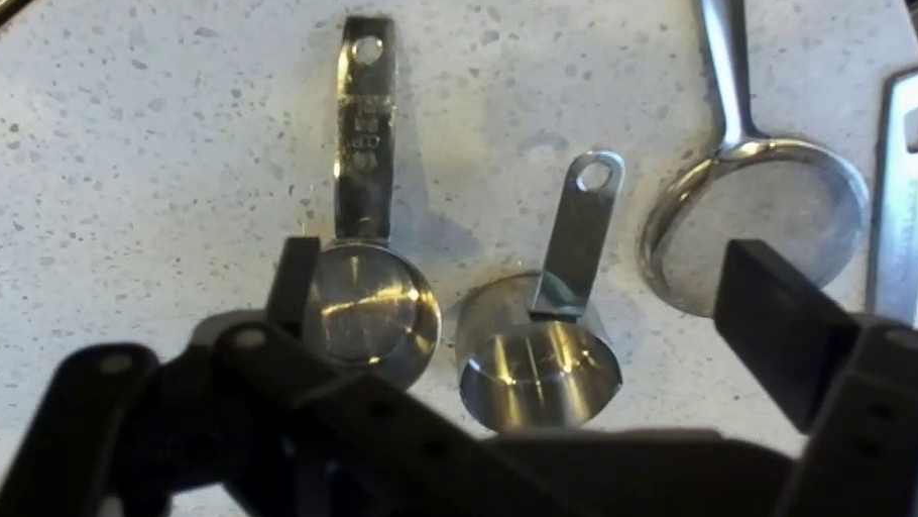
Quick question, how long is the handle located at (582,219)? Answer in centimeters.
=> Around 6.3 cm.
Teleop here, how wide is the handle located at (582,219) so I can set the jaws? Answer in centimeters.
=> Around 1.8 cm.
